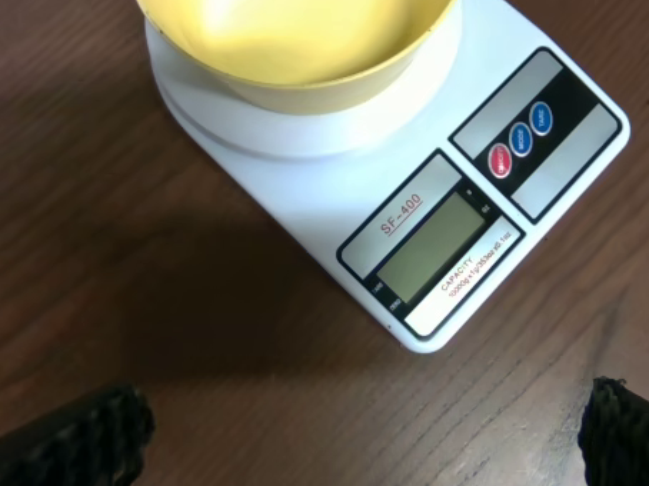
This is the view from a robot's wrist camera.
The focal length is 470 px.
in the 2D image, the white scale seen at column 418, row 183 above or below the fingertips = above
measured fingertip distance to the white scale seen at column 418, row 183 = 12.9 cm
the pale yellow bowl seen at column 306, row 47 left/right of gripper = left
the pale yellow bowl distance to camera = 19.6 cm
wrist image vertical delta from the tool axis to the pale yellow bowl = up 6.2 cm
